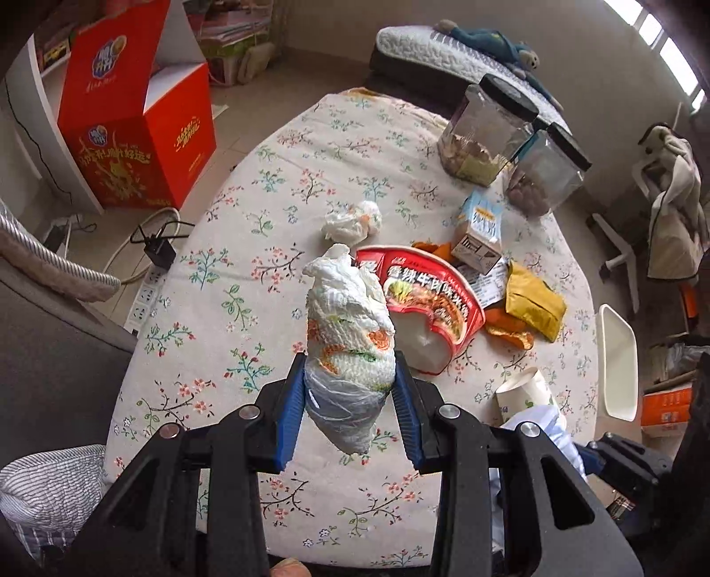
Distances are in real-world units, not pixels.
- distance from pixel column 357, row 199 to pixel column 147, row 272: 0.453 meters.
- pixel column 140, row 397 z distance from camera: 0.178 meters.
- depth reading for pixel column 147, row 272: 0.450 meters.
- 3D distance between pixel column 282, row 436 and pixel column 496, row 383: 0.267 meters.
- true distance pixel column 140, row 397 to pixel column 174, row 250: 0.402 meters.
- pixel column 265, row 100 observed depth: 0.781 meters.
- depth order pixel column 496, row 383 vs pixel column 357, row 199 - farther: Pixel column 357, row 199.
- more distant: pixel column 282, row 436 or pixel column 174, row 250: Pixel column 174, row 250.
